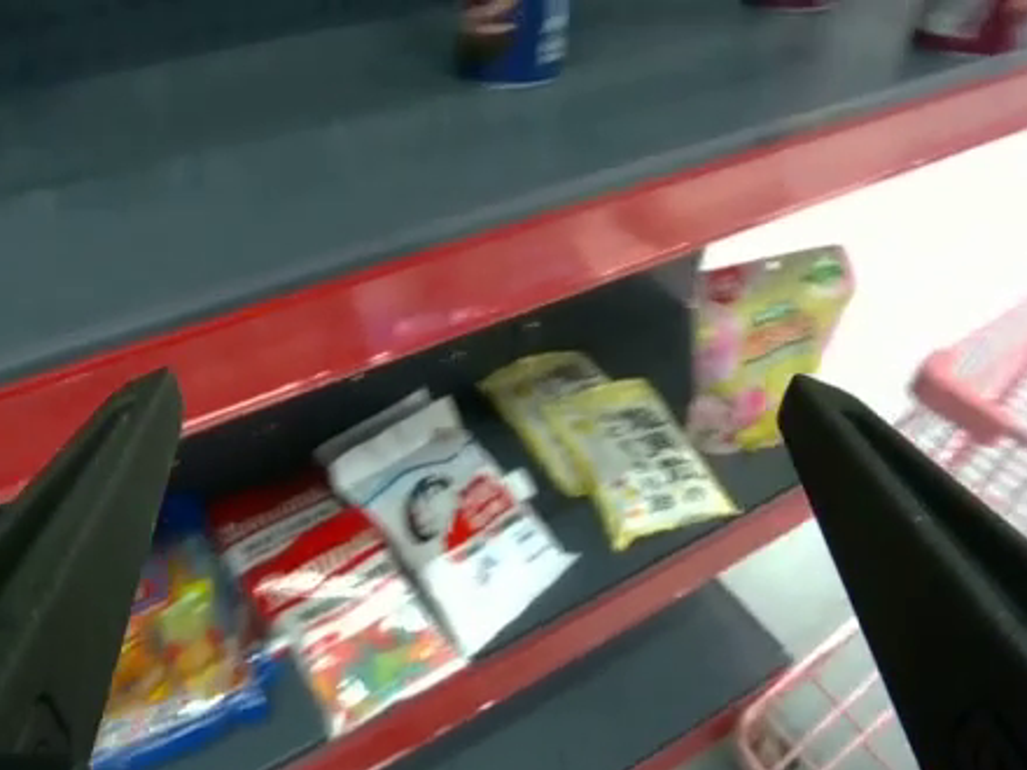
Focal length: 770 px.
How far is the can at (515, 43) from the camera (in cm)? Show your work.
True size ≈ 6.4 cm
Edges: (458, 43), (566, 43)
Size in pixels = 566 - 458 = 108 px
Depth = focal length × true size / size in pixels = 770 × 6.4 / 108 = 45.6 cm
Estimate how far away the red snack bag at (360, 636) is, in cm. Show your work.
True size ≈ 16.0 cm
Edges: (299, 537), (398, 698)
Size in pixels = √((398 - 299)² + (698 - 537)²) = 189 px
Depth = focal length × true size / size in pixels = 770 × 16.0 / 189 = 65.2 cm
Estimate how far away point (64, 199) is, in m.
0.38
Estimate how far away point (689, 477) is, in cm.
74.9
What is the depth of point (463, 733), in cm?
95.8
